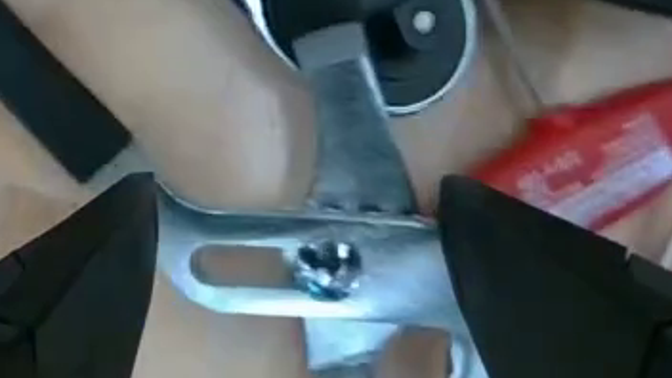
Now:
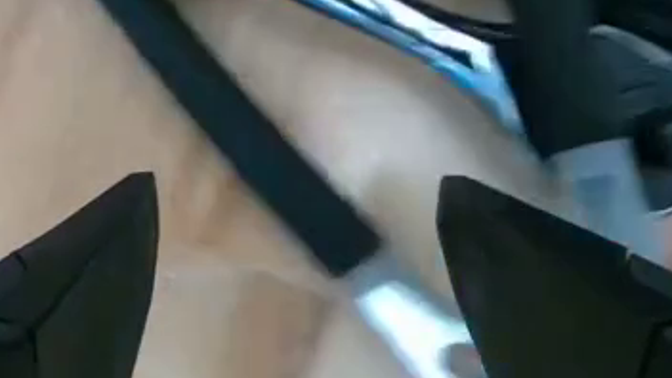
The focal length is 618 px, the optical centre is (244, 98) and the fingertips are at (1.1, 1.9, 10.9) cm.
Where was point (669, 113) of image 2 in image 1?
[414, 5]
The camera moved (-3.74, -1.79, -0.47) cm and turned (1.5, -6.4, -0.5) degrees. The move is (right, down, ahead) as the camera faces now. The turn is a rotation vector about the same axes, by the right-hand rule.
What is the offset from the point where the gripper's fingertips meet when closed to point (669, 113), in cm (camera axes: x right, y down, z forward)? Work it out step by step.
Same point in image 1: (414, 5)
Lens distortion: small
With the camera's turn undone = (414, 5) rotated by (-1.5, 6.4, 0.5) degrees = (491, 20)
Disparity in x = 491 - 669 = -178 px
Pixels from centre = 491 - 244 = 247 px
Depth = (focal length × move right - pixels from centre × move ahead) / disparity = (618 × (-3.74) - 247 × (-0.47)) / (-178) = (-2311.32 - (-116.09)) / (-178) = -2195.23 / (-178) = 12.3 cm
Right of the camera = (x - centre x) × depth / focal length = (669 - 244) × 12.3 / 618 = 8.5 cm
Down from the camera = (y - centre y) × depth / focal length = (113 - 98) × 12.3 / 618 = 0.3 cm
From the fingertips = (right, down, depth) - fingertips = (8.5, 0.3, 12.3) - (1.1, 1.9, 10.9) = (7.4, -1.6, 1.4) cm
Would the fingertips close on that exact spot? no
